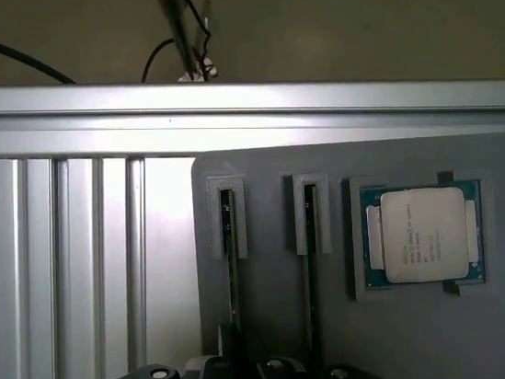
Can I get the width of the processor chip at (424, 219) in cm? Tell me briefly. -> The real width of the processor chip at (424, 219) is roughly 4 cm.
